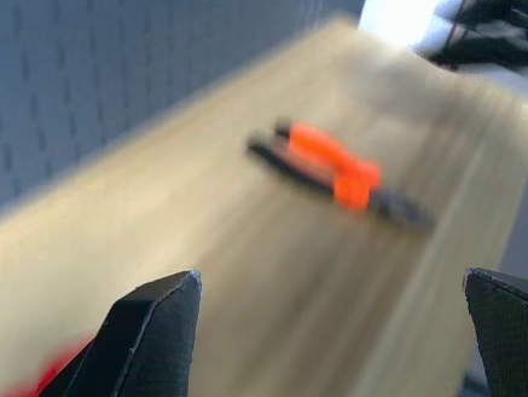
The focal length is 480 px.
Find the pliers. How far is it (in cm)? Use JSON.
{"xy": [299, 151], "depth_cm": 39.3}
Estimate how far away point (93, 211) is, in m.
0.311
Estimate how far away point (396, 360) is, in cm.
27.6
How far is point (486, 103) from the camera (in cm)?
51.9
